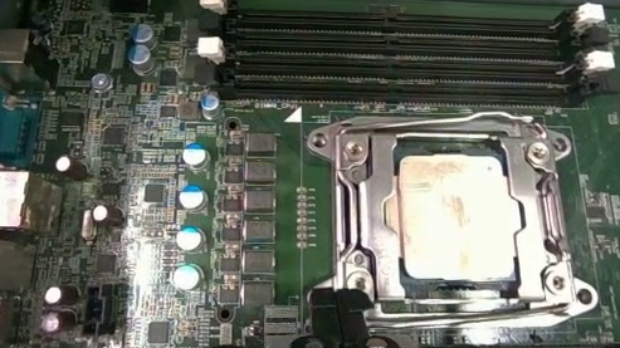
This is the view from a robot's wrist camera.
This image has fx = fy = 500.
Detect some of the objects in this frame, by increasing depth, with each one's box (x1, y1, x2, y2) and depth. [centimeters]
- silver cylindrical capacitor: [40, 310, 77, 335]; 15.1 cm
- silver cylindrical capacitor: [44, 285, 79, 307]; 15.2 cm
- silver cylindrical capacitor: [172, 264, 204, 291]; 16.1 cm
- silver cylindrical capacitor: [92, 204, 125, 226]; 16.2 cm
- silver cylindrical capacitor: [176, 225, 205, 253]; 16.4 cm
- silver cylindrical capacitor: [55, 156, 88, 181]; 16.7 cm
- silver cylindrical capacitor: [181, 143, 210, 171]; 17.2 cm
- silver cylindrical capacitor: [199, 92, 221, 119]; 17.9 cm
- silver cylindrical capacitor: [91, 73, 113, 94]; 18.5 cm
- silver cylindrical capacitor: [130, 23, 157, 49]; 18.6 cm
- metal screw: [528, 142, 550, 163]; 18.6 cm

